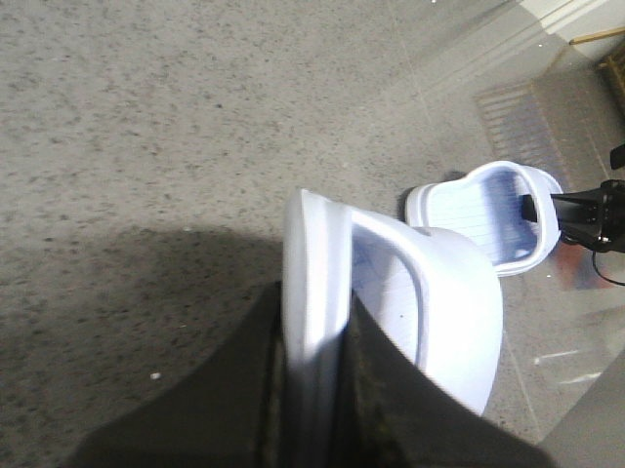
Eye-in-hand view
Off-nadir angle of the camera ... 49 deg
